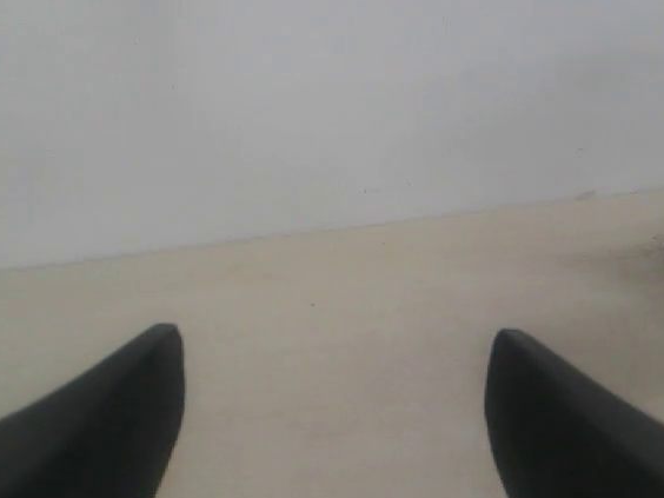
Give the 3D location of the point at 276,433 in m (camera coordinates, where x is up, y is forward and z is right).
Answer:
(-0.131, 0.408, -0.040)

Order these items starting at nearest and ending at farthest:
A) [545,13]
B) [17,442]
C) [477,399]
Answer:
[17,442]
[477,399]
[545,13]

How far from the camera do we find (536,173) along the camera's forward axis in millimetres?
693

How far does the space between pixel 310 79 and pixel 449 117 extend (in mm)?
166

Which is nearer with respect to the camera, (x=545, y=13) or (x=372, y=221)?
(x=545, y=13)

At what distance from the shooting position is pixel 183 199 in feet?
2.179

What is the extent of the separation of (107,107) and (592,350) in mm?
524

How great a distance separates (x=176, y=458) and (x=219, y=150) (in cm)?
35.1

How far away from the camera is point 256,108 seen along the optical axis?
0.621 meters

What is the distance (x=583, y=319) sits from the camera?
48.7cm

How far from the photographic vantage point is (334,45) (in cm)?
59.7

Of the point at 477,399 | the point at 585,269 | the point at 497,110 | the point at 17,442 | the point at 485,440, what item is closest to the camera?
the point at 17,442

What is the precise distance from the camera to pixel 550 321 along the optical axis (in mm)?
490

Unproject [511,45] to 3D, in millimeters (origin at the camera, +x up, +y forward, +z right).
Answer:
(222, 615, 196)

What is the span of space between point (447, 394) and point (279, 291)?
0.720 ft

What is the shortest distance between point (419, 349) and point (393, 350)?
0.021 metres

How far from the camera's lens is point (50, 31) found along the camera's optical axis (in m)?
0.566

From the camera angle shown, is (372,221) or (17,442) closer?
(17,442)

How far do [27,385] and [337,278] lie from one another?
29.3cm

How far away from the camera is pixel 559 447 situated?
0.294 ft

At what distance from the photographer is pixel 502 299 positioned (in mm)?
527

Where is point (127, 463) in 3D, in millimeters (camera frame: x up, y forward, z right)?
(-34, 93, -33)

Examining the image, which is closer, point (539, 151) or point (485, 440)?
point (485, 440)
